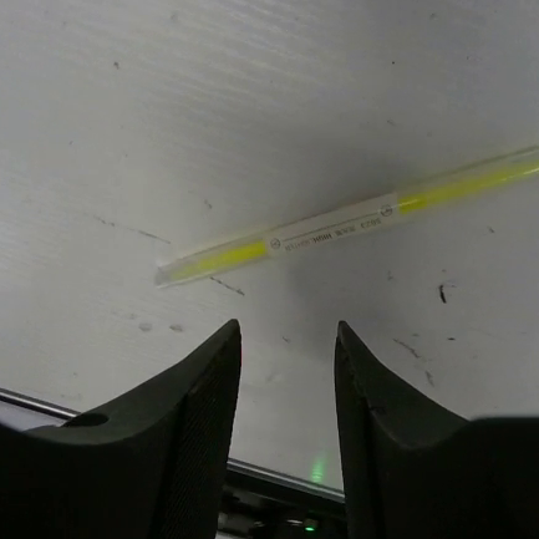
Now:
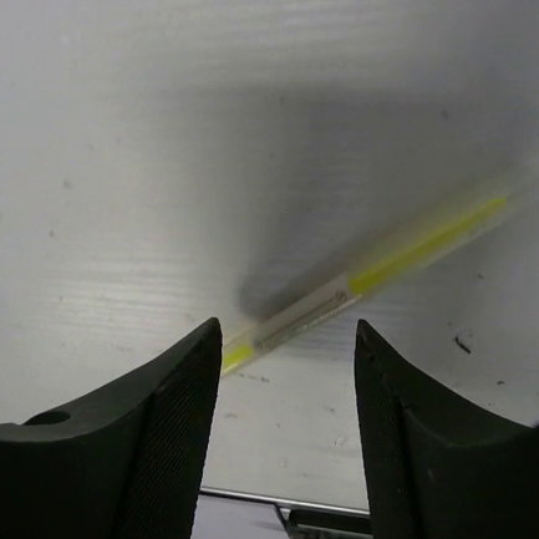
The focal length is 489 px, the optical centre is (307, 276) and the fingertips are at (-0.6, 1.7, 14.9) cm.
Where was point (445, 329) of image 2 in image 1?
[437, 274]
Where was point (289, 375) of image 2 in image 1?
[268, 292]
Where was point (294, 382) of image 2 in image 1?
[268, 302]
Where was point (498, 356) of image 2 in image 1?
[465, 312]
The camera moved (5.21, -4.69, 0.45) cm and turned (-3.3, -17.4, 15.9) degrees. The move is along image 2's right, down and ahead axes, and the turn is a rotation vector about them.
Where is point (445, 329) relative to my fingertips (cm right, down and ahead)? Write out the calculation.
Same point in image 1: (437, 274)
Lens distortion: small
Corrected for the turn = (437, 274) rotated by (3.3, 17.4, -15.9) degrees = (604, 180)
Parallax in x = 604 − 445 = 159 px
Pixels from centre = 604 − 307 = 297 px
Depth = (focal length × move right − pixels from centre × move ahead) / parallax = (489 × 5.21 − 297 × 0.45) / 159 = (2547.69 − 133.65) / 159 = 2414.04 / 159 = 15.2 cm
Right of the camera = (x − centre x) × depth / focal length = (445 − 307) × 15.2 / 489 = 4.3 cm
Down from the camera = (y − centre y) × depth / focal length = (329 − 276) × 15.2 / 489 = 1.6 cm
From the fingertips = (right, down, depth) − fingertips = (4.3, 1.6, 15.2) − (-0.6, 1.7, 14.9) = (4.9, -0.1, 0.3) cm
Is that point where the fingertips would close? maybe
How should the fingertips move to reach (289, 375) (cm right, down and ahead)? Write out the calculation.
Same point in image 1: (268, 292)
Lens distortion: small
Corrected for the turn = (268, 292) rotated by (3.3, 17.4, -15.9) degrees = (419, 253)
Parallax in x = 419 − 289 = 130 px
Pixels from centre = 419 − 307 = 112 px
Depth = (focal length × move right − pixels from centre × move ahead) / parallax = (489 × 5.21 − 112 × 0.45) / 130 = (2547.69 − 50.4) / 130 = 2497.29 / 130 = 19.2 cm
Right of the camera = (x − centre x) × depth / focal length = (289 − 307) × 19.2 / 489 = -0.7 cm
Down from the camera = (y − centre y) × depth / focal length = (375 − 276) × 19.2 / 489 = 3.9 cm
From the fingertips = (right, down, depth) − fingertips = (-0.7, 3.9, 19.2) − (-0.6, 1.7, 14.9) = (-0.1, 2.2, 4.3) cm
Is that point where the fingertips would close? no
